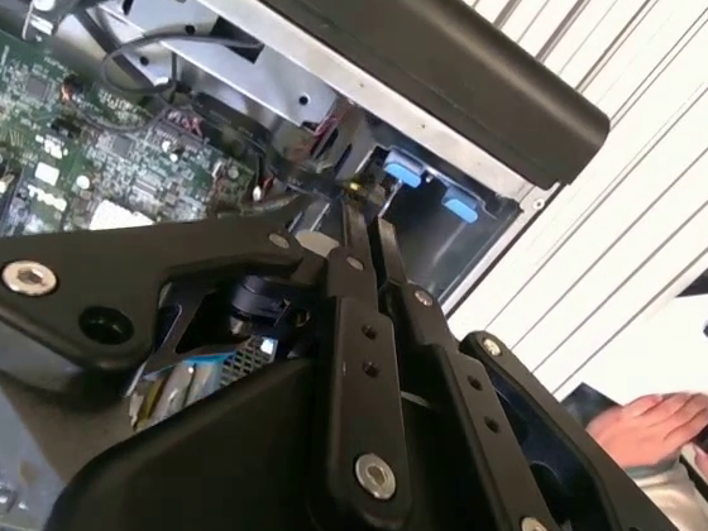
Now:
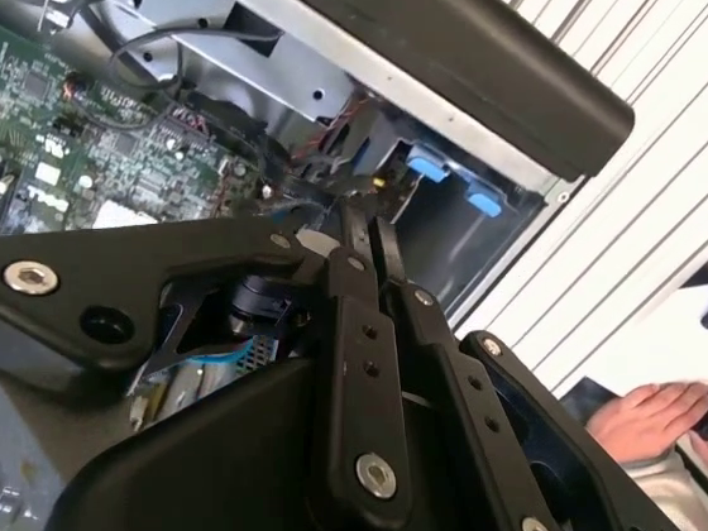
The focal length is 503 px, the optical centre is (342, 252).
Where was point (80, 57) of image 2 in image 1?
[78, 60]
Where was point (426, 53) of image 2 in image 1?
[398, 62]
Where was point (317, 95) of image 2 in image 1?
[303, 100]
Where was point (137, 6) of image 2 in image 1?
[126, 13]
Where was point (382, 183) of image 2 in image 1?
[357, 188]
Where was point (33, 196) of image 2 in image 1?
[33, 195]
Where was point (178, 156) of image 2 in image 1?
[173, 157]
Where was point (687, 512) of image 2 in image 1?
[691, 525]
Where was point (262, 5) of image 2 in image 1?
[238, 16]
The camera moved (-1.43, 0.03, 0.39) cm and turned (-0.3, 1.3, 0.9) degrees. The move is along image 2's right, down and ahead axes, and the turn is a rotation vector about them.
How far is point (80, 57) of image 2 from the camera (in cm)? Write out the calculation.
Same point in image 1: (78, 60)
Lens distortion: small
With the camera's turn undone = (78, 60) rotated by (0.3, -1.3, -0.9) degrees = (60, 59)
Shift in x = 60 − 80 = -20 px
Pixels from centre = 60 − 342 = -282 px
Depth = (focal length × move right − pixels from centre × move ahead) / shift = (503 × (-1.43) − (-282) × 0.39) / (-20) = (-719.29 − (-109.98)) / (-20) = -609.31 / (-20) = 30.5 cm
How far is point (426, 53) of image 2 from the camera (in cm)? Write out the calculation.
Same point in image 1: (398, 62)
Lens distortion: small
With the camera's turn undone = (398, 62) rotated by (0.3, -1.3, -0.9) degrees = (384, 59)
Shift in x = 384 − 426 = -42 px
Pixels from centre = 384 − 342 = 42 px
Depth = (focal length × move right − pixels from centre × move ahead) / shift = (503 × (-1.43) − 42 × 0.39) / (-42) = (-719.29 − 16.38) / (-42) = -735.67 / (-42) = 17.5 cm
